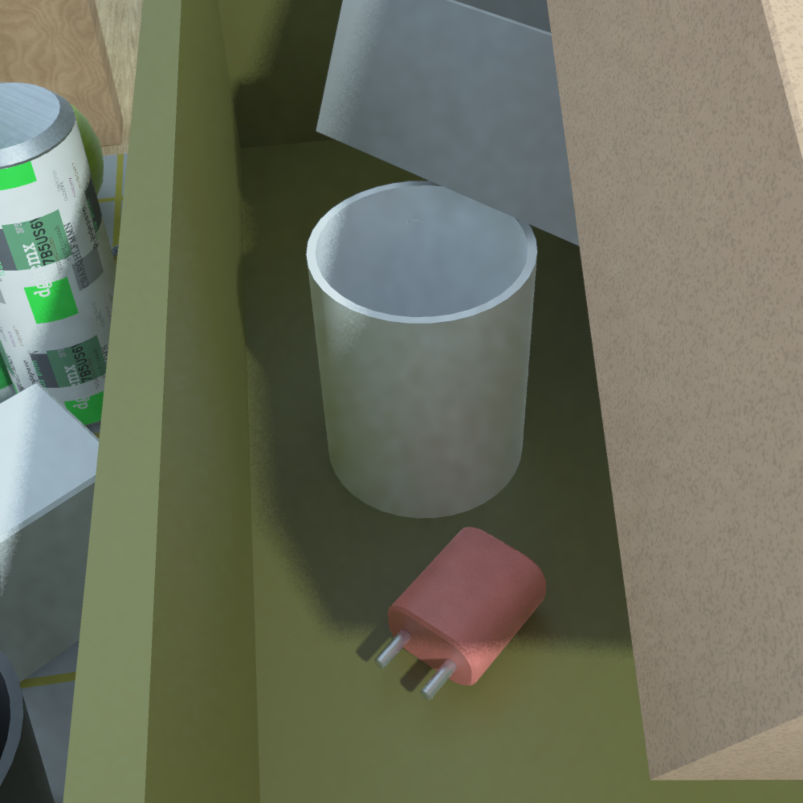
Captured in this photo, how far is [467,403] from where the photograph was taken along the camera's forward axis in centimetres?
37.7

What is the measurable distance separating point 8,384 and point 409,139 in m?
0.212

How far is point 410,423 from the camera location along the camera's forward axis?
0.380 m

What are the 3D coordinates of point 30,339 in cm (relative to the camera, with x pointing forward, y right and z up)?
(41.9, -14.1, 2.4)

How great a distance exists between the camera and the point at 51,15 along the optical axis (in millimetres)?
1735

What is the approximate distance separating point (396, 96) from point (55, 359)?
6.51 inches

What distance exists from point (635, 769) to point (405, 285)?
0.197 m

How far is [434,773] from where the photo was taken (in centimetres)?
34.6

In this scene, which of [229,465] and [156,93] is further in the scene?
[229,465]

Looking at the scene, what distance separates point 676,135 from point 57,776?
0.907ft

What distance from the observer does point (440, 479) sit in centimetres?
40.2

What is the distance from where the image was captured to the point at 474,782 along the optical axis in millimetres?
344

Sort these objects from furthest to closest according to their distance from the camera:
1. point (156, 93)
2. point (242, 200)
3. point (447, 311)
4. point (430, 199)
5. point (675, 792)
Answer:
point (242, 200), point (447, 311), point (430, 199), point (675, 792), point (156, 93)

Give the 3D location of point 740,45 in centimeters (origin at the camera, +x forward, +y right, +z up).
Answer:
(18.4, 5.7, 6.0)

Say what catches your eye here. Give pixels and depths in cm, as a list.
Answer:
- mug [422, 377]: 36.4 cm

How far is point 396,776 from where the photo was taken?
0.346 meters

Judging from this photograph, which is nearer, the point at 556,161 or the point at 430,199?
the point at 556,161

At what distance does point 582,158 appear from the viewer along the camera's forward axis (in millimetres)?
257
